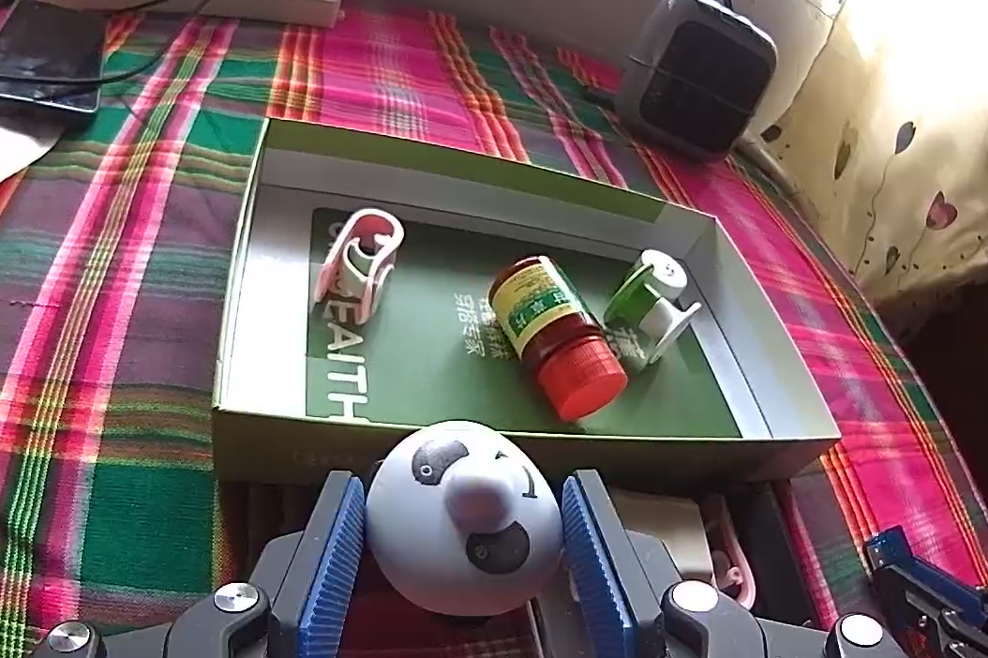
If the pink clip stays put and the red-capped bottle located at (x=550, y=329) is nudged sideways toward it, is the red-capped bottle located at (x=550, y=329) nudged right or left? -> Left
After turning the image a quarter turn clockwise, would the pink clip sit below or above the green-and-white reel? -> Above
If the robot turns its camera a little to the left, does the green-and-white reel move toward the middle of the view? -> No
